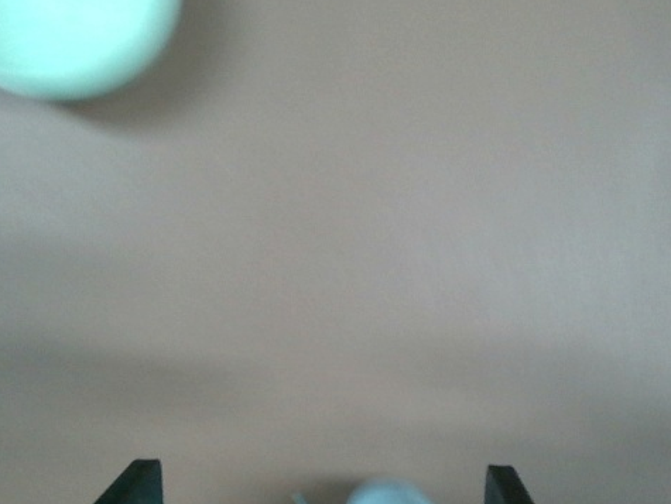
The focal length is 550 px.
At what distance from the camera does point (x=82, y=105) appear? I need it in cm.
I'd say 34.6cm.

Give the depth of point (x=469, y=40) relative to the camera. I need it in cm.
That's 36.7cm.

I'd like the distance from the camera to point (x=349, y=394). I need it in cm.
The depth is 36.1cm.

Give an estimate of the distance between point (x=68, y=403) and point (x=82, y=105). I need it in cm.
18.6cm or so.

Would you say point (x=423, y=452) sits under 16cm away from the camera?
No.

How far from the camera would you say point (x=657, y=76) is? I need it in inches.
14.9in from the camera.

